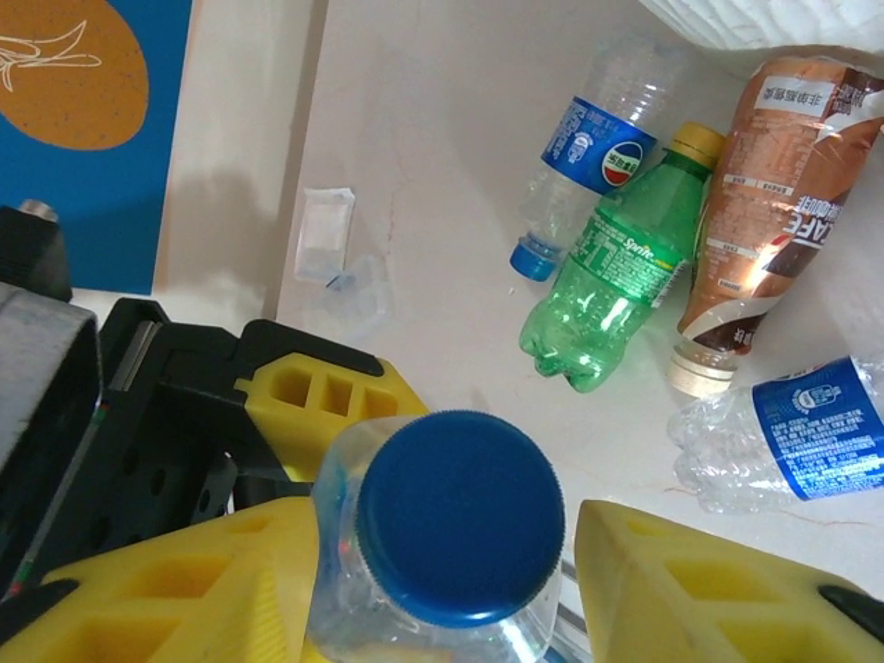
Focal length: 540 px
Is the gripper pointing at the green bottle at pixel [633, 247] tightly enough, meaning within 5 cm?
Nope.
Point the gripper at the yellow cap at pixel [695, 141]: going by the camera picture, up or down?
Up.
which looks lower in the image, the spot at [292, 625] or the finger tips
The spot at [292, 625].
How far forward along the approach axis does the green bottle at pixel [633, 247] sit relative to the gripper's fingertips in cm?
Roughly 21.0 cm.
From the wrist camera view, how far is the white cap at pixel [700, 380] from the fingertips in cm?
Roughly 23.4 cm.
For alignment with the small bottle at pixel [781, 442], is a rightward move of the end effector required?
Yep.
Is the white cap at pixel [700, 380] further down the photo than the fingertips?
Nope.
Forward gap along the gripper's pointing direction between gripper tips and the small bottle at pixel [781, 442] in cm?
Roughly 11.8 cm.
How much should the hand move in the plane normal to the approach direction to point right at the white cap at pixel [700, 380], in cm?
13.5 cm right and 7.9 cm down.
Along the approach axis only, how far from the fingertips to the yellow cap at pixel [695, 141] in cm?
Roughly 23.1 cm.
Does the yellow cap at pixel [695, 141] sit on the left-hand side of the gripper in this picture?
Nope.
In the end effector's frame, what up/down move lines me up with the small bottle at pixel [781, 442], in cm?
7.5 cm down.
